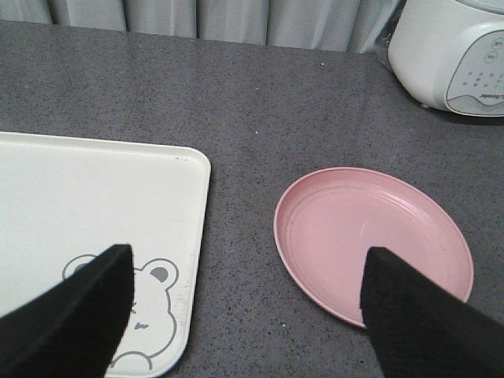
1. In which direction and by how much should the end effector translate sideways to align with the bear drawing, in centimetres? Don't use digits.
left eight centimetres
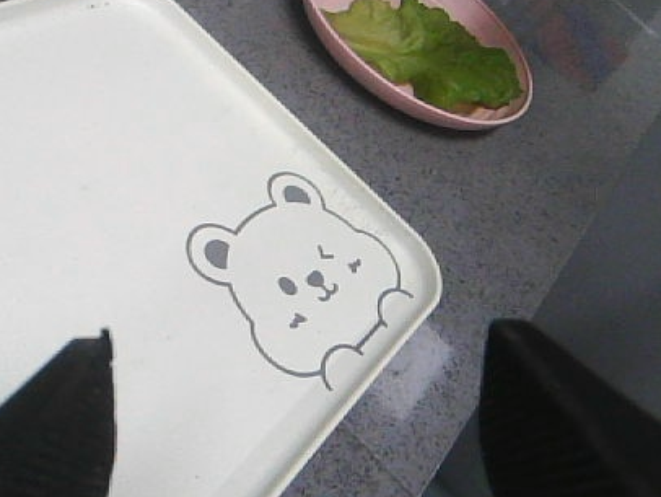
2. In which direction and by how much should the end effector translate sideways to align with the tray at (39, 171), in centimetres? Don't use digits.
left eleven centimetres
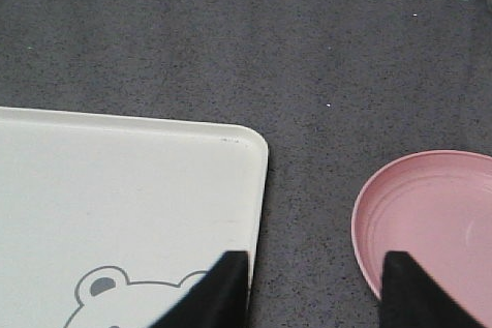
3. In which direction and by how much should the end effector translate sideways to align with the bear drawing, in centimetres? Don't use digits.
left fourteen centimetres
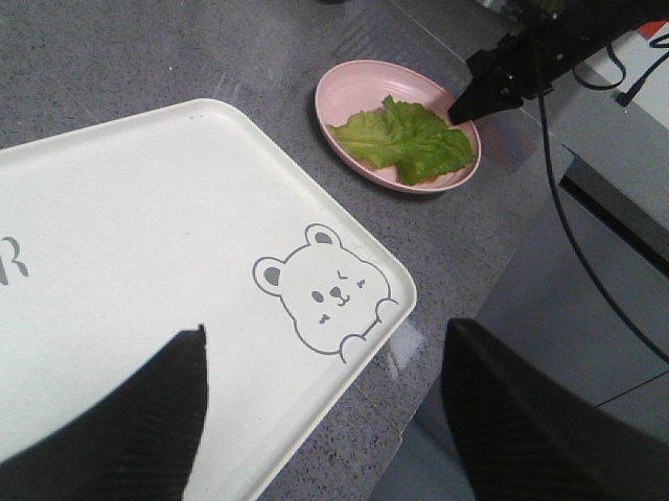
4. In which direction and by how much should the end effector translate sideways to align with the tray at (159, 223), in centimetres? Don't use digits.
left eleven centimetres
